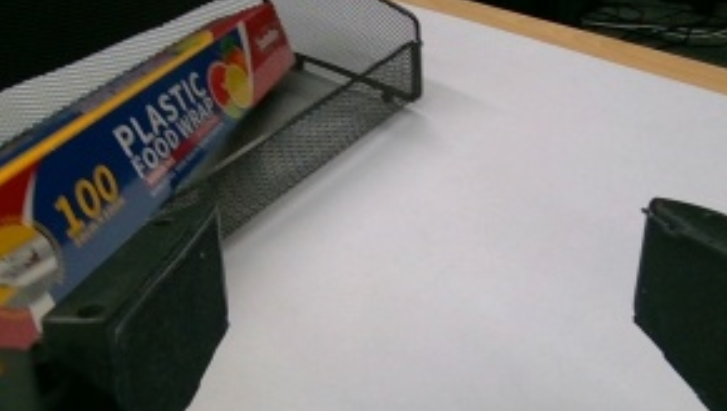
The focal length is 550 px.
what is distance of the box near [66, 186] to the camera
8.8 in.
what is distance of the point at [648, 41] to the camera
69.3 in.
what is distance of the point at [475, 256] to the camera
12.1 in.
what is distance of the point at [181, 269] to the camera
3.2 in.
what is distance of the point at [703, 364] to the camera
3.2 in.
what is distance of the point at [314, 314] to the camera
11.5 in.
